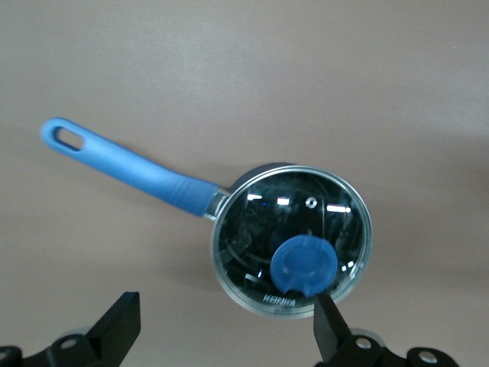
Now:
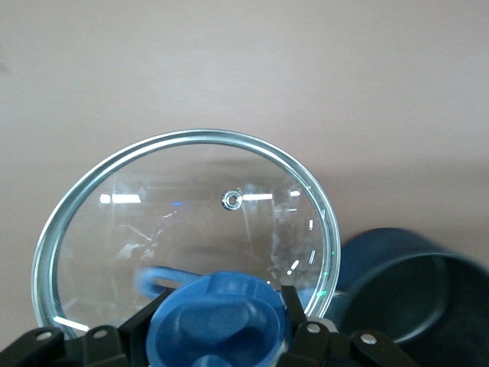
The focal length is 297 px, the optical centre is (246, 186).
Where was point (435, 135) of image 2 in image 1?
[342, 85]
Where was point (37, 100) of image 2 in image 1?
out of view
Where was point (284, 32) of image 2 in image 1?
out of view
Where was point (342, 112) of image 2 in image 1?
[265, 48]
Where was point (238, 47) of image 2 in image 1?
out of view
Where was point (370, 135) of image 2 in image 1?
[286, 74]
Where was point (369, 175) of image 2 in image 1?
[282, 110]
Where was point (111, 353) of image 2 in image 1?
on the gripper
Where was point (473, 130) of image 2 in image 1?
[373, 86]
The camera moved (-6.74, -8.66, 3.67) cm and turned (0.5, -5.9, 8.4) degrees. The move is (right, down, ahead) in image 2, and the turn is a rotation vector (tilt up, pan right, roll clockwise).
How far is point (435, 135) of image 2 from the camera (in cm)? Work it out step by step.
In image 1: (342, 85)
Lens distortion: small
Corrected for the turn = (342, 85) rotated by (-0.5, 5.9, -8.4) degrees = (360, 69)
Parallax in x = 360 − 435 = -75 px
Pixels from centre = 360 − 246 = 114 px
Depth = (focal length × move right − pixels from centre × move ahead) / parallax = (297 × (-6.74) − 114 × 3.67) / (-75) = (-2001.78 − 418.38) / (-75) = -2420.16 / (-75) = 32.3 cm
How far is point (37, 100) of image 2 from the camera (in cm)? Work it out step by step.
In image 1: out of view, so can't triangulate
Estimated depth ≈ 30.5 cm
